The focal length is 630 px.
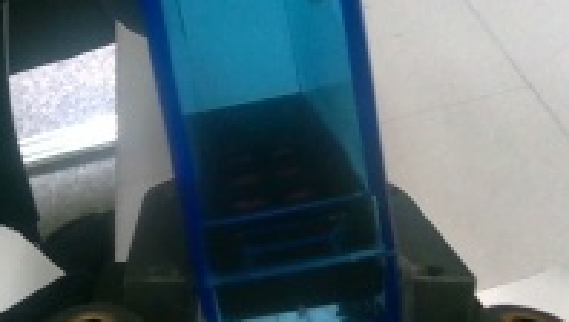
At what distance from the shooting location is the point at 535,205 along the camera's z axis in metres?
0.252

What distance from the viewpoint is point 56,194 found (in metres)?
1.194

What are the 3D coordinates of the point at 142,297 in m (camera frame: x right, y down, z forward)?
(-0.018, 0.017, 0.076)

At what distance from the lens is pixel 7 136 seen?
431 mm

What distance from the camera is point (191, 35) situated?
3.10 inches

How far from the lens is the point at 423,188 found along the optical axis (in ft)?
0.870

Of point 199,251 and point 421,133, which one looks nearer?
point 199,251

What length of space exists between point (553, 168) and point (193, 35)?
8.65 inches

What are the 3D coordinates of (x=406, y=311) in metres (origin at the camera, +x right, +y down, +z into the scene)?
(0.015, 0.018, 0.077)

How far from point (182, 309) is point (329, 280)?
1.9 cm

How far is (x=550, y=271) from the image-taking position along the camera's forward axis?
0.753ft

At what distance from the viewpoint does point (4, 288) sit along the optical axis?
279 mm

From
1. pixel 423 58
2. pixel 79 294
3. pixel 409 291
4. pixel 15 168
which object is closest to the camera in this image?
pixel 409 291

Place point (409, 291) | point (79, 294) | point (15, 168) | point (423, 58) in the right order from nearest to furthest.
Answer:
point (409, 291)
point (79, 294)
point (423, 58)
point (15, 168)

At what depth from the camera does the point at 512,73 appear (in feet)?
1.005

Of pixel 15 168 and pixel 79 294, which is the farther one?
pixel 15 168

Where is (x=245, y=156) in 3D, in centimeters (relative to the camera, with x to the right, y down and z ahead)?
(-0.5, 0.0, 8.2)

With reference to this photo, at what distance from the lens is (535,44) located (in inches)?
12.53

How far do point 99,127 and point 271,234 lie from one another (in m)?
1.284

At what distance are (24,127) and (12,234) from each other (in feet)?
3.743

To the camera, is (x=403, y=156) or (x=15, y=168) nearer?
(x=403, y=156)

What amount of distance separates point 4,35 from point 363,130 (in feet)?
1.250

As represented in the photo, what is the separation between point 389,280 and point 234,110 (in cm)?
2.9
